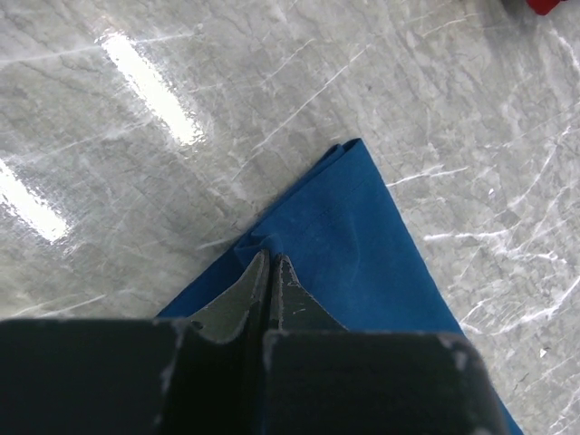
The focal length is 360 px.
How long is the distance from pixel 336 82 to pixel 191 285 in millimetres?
133

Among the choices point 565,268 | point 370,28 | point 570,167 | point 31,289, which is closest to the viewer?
point 31,289

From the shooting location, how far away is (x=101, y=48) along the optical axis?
0.149 m

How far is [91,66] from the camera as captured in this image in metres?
0.149

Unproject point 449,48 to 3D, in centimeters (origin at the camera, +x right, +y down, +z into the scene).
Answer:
(10.0, -10.6, 21.8)

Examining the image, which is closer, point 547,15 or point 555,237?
point 547,15

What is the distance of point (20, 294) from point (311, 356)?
174mm

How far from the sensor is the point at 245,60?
17.3 centimetres

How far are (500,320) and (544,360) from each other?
86 mm

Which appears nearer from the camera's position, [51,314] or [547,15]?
[51,314]

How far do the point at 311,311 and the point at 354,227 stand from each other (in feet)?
0.441

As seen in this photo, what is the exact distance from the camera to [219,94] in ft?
0.563

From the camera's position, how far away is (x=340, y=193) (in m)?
0.206

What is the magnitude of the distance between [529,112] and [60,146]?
297mm

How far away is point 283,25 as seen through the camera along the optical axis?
17.7 cm

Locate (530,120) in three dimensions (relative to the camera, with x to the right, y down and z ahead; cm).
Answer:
(17.8, -7.3, 25.8)

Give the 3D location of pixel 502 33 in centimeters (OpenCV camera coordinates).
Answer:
(14.2, -12.3, 23.2)

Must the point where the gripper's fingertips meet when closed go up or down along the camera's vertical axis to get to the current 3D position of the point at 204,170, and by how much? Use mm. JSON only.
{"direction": "up", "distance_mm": 42}

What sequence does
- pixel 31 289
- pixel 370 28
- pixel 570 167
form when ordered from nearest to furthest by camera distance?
pixel 31 289 < pixel 370 28 < pixel 570 167

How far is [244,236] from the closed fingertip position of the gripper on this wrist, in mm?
44

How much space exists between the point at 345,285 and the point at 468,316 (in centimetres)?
12.0

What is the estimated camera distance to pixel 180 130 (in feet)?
0.551

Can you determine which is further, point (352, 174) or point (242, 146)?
point (352, 174)

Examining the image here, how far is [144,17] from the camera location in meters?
0.153

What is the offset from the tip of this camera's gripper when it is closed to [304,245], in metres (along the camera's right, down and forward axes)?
(0.015, -0.003, 0.057)

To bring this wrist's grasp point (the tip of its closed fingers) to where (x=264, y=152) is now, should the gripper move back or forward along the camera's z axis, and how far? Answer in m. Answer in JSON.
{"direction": "forward", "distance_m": 0.036}

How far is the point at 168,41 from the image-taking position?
159 millimetres
